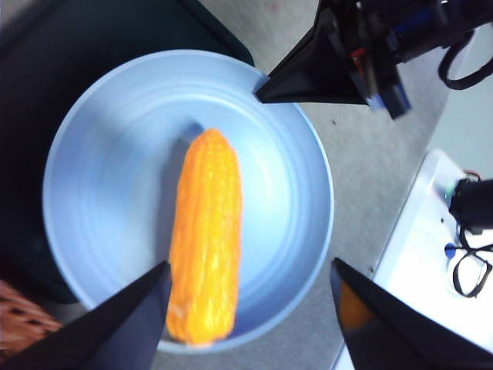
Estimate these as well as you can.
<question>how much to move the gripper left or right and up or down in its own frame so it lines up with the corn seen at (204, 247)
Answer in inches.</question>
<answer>Go 1.2 in to the left and 1.6 in down.</answer>
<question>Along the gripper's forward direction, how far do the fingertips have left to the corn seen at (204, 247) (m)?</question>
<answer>0.084 m or so.</answer>
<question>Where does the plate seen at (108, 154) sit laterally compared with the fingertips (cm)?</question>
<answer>10.2 cm to the left, roughly.</answer>
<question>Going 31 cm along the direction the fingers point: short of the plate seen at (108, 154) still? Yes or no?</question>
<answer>no</answer>
